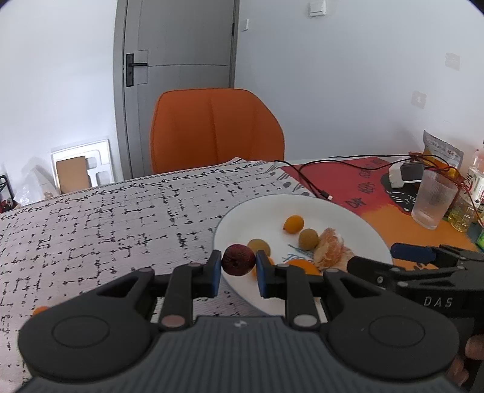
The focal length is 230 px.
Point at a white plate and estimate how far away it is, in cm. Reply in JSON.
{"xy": [259, 217], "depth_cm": 28.6}
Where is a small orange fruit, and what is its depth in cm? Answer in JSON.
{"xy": [295, 223], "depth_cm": 28.2}
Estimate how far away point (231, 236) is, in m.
0.246
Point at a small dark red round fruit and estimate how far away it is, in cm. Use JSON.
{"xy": [239, 258], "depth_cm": 13.3}
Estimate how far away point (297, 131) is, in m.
1.082
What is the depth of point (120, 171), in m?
1.451
